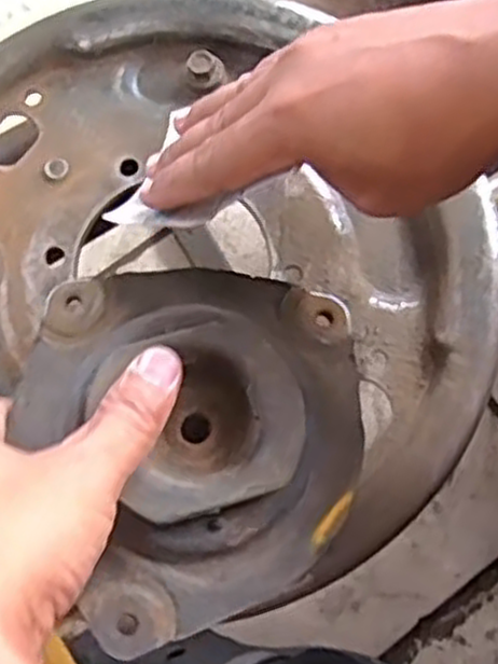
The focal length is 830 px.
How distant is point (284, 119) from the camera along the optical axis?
0.906 feet

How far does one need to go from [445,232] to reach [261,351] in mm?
115

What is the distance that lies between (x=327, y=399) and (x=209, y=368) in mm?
49

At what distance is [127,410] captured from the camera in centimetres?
29.0

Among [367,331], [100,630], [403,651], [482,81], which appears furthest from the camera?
[403,651]

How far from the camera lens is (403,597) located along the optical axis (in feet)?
2.241

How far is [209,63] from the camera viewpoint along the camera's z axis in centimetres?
40.1

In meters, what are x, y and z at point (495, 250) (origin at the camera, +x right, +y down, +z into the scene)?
(0.113, -0.037, 0.375)

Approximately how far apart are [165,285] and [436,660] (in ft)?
1.502

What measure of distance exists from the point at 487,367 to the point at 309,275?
0.293 feet

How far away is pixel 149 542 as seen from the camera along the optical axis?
312 mm

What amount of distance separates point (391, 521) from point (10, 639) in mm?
177

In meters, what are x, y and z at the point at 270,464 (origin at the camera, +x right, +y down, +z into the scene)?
(0.008, 0.048, 0.309)

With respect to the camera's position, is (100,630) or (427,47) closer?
(427,47)

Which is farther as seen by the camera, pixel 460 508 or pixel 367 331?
pixel 460 508

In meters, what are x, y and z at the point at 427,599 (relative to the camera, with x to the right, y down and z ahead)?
(0.142, 0.210, 0.682)

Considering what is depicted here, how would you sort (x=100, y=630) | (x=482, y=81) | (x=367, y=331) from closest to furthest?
(x=482, y=81)
(x=100, y=630)
(x=367, y=331)

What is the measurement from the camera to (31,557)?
23.8 cm

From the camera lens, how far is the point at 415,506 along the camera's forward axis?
35.1cm

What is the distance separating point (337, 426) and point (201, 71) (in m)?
0.189

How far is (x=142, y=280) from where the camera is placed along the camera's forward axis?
348 mm

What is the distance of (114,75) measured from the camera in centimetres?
41.8

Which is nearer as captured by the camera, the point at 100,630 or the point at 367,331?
the point at 100,630
